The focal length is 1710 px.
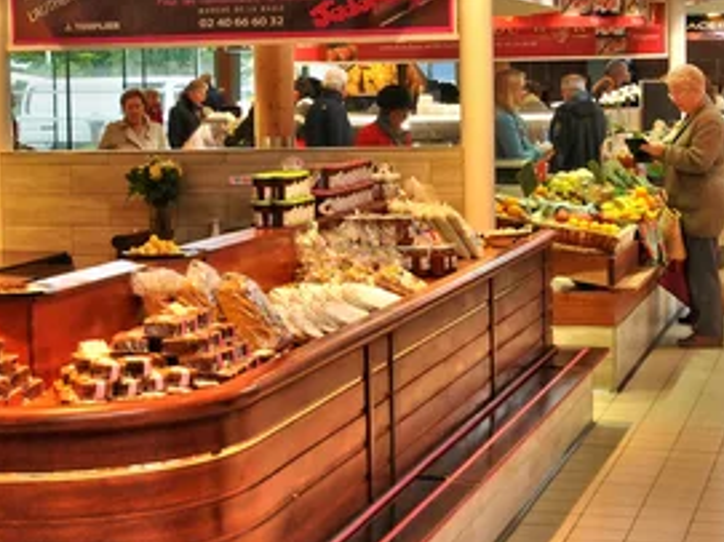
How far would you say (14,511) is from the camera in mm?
4075

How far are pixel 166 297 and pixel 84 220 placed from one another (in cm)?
515

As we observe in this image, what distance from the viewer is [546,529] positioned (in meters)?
6.70

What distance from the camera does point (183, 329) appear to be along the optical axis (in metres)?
4.75

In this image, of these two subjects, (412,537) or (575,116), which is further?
(575,116)

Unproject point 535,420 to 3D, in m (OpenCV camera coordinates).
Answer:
(0.72, 0.62, 7.19)

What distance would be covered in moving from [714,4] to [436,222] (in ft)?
59.9

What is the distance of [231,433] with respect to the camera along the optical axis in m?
4.37

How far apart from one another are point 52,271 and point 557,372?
2.56 metres

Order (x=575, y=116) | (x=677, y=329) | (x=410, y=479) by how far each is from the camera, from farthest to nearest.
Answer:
(x=575, y=116) → (x=677, y=329) → (x=410, y=479)

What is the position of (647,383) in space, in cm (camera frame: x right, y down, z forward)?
(164, 64, 995)

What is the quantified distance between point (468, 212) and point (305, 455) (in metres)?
4.82

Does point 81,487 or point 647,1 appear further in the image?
point 647,1

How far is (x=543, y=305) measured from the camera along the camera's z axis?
885cm

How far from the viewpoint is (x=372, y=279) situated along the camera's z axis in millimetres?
6497

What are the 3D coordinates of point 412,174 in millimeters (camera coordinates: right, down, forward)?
(289, -549, 9770)

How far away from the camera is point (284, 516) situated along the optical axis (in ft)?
15.6

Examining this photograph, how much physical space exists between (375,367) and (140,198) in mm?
4482

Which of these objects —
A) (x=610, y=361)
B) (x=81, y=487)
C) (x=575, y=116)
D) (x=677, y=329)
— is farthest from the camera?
(x=575, y=116)

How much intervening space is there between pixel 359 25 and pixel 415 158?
0.83m

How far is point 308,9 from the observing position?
9.78 meters

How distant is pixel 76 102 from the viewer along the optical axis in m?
23.4
